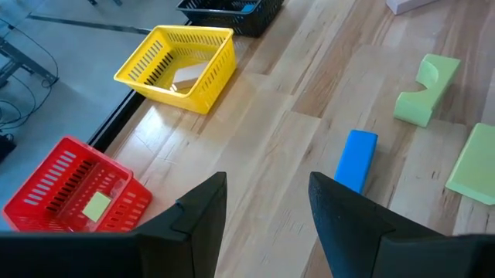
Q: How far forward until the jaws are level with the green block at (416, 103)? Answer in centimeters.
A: Looks like 12.1 cm.
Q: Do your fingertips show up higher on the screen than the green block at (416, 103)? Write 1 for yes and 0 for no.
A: 0.
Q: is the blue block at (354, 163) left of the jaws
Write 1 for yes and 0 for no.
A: 0
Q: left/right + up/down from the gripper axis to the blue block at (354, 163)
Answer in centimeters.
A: Shift 8.4 cm to the right and 4.0 cm down.
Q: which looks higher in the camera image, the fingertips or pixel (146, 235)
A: In the camera image, the fingertips appear higher than pixel (146, 235).
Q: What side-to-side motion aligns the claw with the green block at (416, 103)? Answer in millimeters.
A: I'd say 137 mm to the right.
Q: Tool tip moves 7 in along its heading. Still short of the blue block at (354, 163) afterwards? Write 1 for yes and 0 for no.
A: 0
